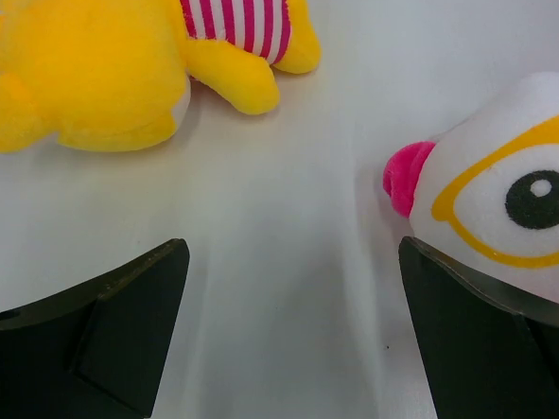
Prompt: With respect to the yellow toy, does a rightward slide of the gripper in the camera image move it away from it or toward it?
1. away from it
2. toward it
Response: 1

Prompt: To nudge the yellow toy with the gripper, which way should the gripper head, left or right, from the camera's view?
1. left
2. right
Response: 1

